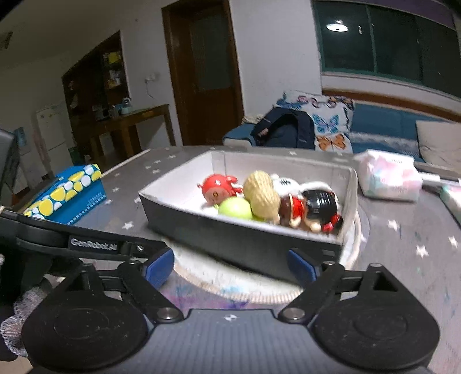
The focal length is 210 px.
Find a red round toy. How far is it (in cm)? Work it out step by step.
Location: (216, 187)
Endpoints: (203, 195), (237, 178)
Size in the image = √((237 − 203)² + (195 − 178)²) = 38 px
Physical size ≈ 6.0 cm
Distance = focal length × physical size ÷ size in the image = 210 × 6.0 ÷ 38 = 33.2 cm
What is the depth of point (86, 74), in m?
2.842
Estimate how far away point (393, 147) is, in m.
1.393
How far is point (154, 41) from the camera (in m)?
2.015
